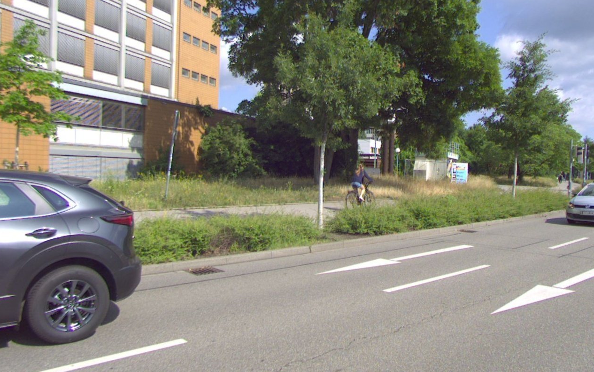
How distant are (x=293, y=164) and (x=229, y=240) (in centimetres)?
2502

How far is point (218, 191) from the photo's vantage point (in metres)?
17.8

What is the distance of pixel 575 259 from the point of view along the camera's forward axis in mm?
8658

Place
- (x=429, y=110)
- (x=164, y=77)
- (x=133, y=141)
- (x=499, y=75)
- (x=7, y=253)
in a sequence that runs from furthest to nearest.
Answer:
(x=164, y=77), (x=133, y=141), (x=429, y=110), (x=499, y=75), (x=7, y=253)

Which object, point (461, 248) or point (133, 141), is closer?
point (461, 248)

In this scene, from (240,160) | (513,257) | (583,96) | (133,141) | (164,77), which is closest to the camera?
(513,257)

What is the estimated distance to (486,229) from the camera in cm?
1353

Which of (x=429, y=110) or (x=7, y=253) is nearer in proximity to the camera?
(x=7, y=253)

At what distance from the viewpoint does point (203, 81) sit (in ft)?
170

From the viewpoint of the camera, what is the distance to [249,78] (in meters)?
22.4

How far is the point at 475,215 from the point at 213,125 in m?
20.9

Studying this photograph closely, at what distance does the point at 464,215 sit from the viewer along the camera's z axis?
14.1m

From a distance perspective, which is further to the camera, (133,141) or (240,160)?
(240,160)

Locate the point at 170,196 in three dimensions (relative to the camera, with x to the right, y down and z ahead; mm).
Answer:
(-4266, 324, 15833)

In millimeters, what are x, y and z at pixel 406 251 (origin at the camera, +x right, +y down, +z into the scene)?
(2228, 1278, 9488)

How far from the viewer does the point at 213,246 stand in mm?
8540

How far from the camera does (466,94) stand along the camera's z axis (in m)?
22.6

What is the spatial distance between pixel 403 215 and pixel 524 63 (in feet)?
34.3

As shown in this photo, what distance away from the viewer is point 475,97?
22214 millimetres

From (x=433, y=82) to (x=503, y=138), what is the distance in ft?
19.3

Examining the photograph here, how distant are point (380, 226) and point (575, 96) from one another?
11956 millimetres

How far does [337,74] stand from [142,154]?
1879 cm

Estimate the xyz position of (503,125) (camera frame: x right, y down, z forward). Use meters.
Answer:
(8.54, -2.42, 19.14)
